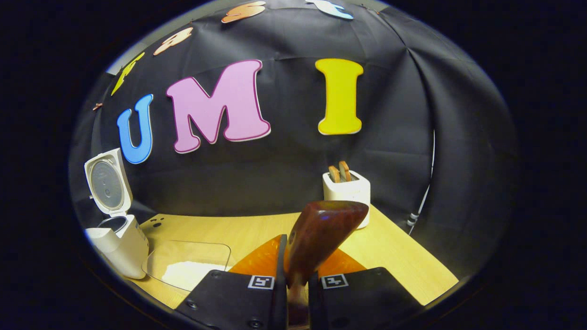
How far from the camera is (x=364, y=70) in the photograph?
14.75 inches

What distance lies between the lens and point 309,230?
0.063 m

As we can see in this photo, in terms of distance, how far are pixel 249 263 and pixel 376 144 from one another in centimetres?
53.8

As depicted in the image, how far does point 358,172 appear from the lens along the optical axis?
536mm

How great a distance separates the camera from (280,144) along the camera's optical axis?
0.476m

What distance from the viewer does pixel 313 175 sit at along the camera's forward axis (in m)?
0.535

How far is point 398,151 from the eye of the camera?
455mm

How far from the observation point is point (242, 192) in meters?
0.538

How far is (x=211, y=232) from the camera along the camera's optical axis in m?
0.466

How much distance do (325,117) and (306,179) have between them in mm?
251

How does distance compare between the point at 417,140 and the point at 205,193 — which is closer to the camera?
the point at 417,140

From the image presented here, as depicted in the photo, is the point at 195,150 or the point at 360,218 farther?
the point at 195,150

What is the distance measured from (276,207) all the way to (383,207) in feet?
1.479

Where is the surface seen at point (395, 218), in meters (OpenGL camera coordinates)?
(0.463, -0.270, -0.535)

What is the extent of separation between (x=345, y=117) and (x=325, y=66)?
8.06 inches

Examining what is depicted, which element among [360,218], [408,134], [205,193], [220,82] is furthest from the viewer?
[205,193]

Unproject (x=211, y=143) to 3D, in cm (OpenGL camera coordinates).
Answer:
(-27.0, 8.4, -44.3)

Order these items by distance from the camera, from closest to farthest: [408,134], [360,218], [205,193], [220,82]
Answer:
[360,218]
[220,82]
[408,134]
[205,193]

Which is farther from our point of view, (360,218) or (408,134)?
(408,134)

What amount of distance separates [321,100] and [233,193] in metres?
0.480

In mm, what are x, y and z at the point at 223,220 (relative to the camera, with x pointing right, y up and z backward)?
(-304, -271, -568)

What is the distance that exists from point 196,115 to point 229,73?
0.189 meters

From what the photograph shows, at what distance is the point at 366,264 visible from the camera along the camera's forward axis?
0.247 meters
